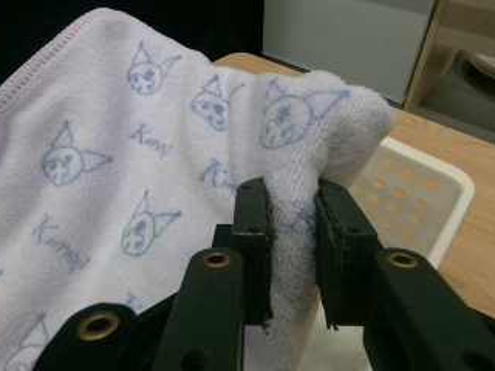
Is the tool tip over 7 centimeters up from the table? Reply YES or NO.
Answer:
YES
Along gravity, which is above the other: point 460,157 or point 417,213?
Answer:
point 417,213
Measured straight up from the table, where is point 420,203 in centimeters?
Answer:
about 5.5 centimeters
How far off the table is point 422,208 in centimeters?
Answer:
about 5.2 centimeters
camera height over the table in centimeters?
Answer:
about 22.1 centimeters
